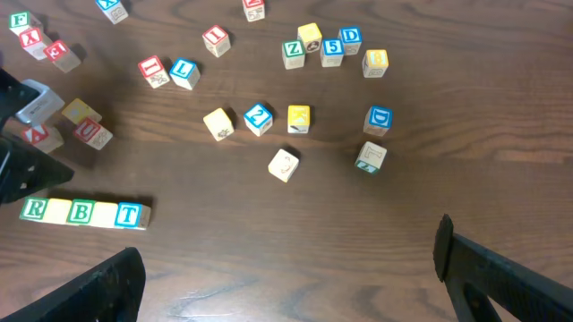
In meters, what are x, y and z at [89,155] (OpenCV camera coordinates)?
(-0.282, -0.007, 0.419)

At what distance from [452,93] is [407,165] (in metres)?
0.15

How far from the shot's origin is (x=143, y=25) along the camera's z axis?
490 mm

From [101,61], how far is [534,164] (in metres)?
0.69

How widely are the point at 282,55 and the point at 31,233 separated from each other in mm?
440

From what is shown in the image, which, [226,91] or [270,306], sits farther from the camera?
[226,91]

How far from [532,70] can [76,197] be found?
72.9 centimetres

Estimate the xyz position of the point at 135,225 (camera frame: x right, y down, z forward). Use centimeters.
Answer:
(-18.4, 8.3, 36.0)

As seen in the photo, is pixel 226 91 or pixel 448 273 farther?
pixel 226 91

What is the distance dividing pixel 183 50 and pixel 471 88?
46.9 cm

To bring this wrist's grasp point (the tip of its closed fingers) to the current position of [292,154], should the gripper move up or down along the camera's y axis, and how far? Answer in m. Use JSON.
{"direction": "up", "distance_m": 0.043}

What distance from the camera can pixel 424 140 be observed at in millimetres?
432

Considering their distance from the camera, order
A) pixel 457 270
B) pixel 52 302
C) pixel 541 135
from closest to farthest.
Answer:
pixel 52 302 → pixel 457 270 → pixel 541 135

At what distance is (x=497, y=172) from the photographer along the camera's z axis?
1.372 ft

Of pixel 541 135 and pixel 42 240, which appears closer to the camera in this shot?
pixel 42 240

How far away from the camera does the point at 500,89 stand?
1.511 feet

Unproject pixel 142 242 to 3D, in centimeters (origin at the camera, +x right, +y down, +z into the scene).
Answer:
(-18.7, 11.1, 38.4)

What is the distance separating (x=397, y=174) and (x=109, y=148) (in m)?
0.42

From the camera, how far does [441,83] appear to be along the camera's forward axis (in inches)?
18.22

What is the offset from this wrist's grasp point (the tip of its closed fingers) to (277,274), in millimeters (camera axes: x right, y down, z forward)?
(-7, 113, 279)

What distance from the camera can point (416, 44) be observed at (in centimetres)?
48.5

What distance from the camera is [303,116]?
1.335 feet

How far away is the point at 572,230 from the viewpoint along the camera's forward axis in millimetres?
394

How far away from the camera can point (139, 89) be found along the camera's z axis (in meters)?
0.45

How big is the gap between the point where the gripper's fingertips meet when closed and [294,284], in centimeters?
30.3

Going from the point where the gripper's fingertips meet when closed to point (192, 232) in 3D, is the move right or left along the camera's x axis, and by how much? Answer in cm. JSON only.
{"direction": "left", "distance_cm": 12.1}

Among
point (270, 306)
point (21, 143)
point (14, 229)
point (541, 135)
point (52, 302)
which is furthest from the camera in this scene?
point (541, 135)
